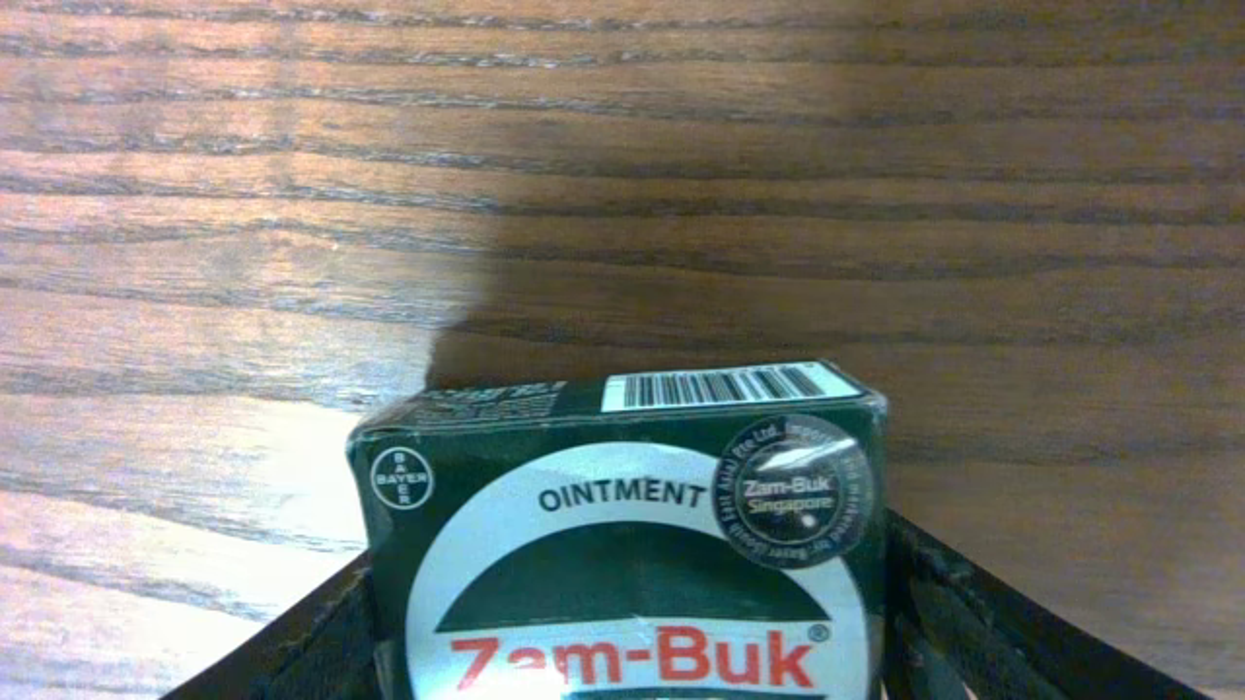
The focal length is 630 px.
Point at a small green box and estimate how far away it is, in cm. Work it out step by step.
Location: (625, 522)
Edges: (368, 530), (882, 530)
Span in the image = 882 - 368 = 514 px
Physical span: about 5.9 cm
Distance from the camera = focal length * physical span / span in the image = 630 * 5.9 / 514 = 7.2 cm
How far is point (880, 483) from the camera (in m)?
0.07
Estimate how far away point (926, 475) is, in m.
0.09
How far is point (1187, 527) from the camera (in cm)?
9.2
